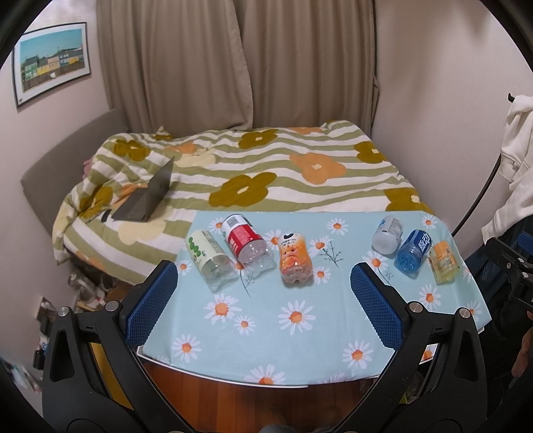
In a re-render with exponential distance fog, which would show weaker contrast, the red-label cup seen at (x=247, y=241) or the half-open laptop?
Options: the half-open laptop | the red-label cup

the half-open laptop

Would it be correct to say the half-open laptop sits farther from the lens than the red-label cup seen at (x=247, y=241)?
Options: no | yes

yes

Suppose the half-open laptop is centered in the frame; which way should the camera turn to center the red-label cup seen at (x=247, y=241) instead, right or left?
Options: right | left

right

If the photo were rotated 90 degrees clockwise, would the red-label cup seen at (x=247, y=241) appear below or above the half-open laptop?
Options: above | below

below

